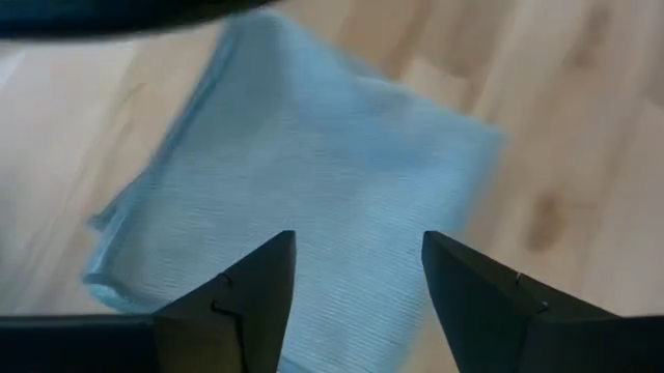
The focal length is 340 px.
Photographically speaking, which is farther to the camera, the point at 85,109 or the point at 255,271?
the point at 85,109

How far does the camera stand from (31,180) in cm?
16.1

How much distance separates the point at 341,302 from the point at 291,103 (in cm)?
10.8

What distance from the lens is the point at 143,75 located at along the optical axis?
6.73 inches

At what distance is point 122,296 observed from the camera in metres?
0.158

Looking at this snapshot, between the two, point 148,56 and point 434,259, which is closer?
point 434,259

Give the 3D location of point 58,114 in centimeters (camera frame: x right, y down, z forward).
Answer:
(-13.7, -3.7, 16.5)

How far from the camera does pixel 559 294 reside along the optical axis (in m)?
0.065

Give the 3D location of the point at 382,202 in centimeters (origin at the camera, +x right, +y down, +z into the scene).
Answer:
(2.5, 0.7, 17.9)

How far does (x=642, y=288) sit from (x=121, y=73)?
1.021ft

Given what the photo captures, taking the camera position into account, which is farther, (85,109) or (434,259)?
(85,109)

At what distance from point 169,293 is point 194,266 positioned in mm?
17

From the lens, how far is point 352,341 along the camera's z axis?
0.172m

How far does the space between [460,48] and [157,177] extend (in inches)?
7.07

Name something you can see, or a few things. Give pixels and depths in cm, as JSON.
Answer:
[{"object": "towel", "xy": [310, 177], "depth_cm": 17.7}]

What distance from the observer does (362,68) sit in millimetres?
184

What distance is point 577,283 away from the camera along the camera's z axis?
0.189m

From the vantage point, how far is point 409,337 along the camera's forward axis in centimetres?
17.7
